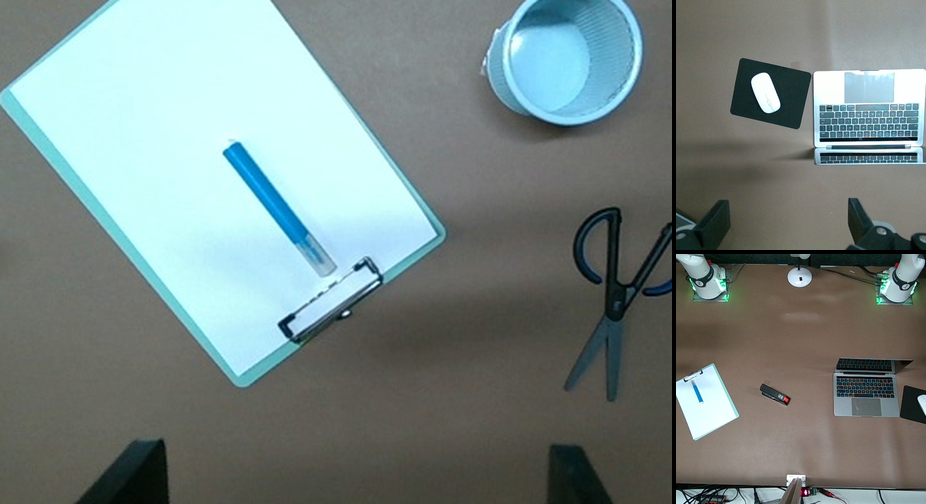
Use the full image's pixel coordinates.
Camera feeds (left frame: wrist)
[INFO] Euclidean distance the blue marker near [275, 205] to the white clipboard near [134, 87]: 15 cm
[INFO] the spot at pixel [6, 340] z-depth: 58 cm
[INFO] real distance the spot at pixel [631, 472] to the spot at pixel [250, 13]: 50 cm
